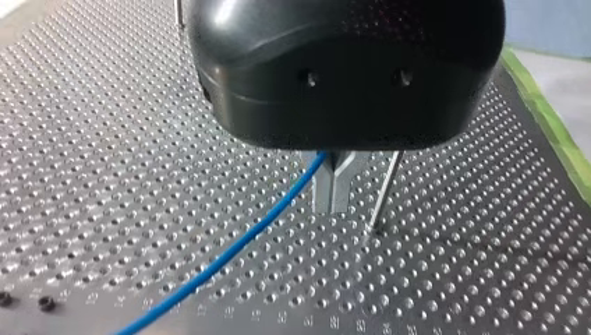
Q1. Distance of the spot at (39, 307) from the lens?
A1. 297 mm

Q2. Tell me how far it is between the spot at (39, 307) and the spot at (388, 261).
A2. 271 mm

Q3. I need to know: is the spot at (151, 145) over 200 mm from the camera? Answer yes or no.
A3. Yes

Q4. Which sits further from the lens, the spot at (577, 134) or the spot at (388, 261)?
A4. The spot at (577, 134)

